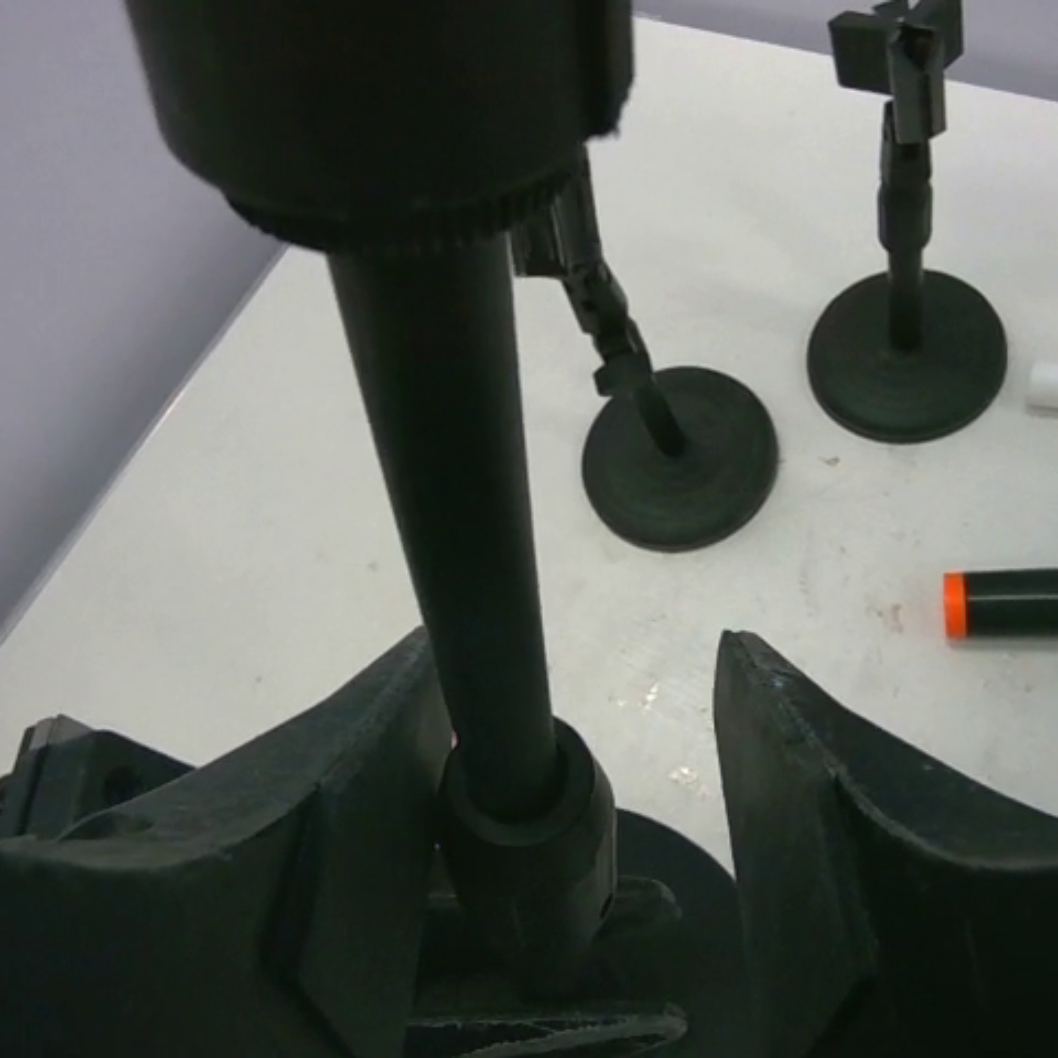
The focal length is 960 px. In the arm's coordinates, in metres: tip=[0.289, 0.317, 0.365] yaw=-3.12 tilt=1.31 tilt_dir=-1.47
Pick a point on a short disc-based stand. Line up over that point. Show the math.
Short disc-based stand: at (909, 329)
Going straight down, the gripper lands at: (801, 863)
Error right in the picture ≈ 0.084 m
Error up in the picture ≈ 0.268 m
Picture right, in the arm's axes = (cos(yaw), sin(yaw)) = (cos(-3.12), sin(-3.12)) = (-1.000, -0.022)
Picture up, in the arm's axes = (-sin(yaw), cos(yaw)) = (0.022, -1.000)
Move = error right × picture right + error up × picture up = 0.084 × (-1.000, -0.022) + 0.268 × (0.022, -1.000) = (-0.078, -0.270) m
Goal = tip + move = (0.289, 0.317) + (-0.078, -0.270) = (0.211, 0.047) m
Distance to move = √((-0.078)² + (-0.270)²) = 0.281 m
Lined up already (within 0.02 m)? 0.281 ≥ 0.02, so no
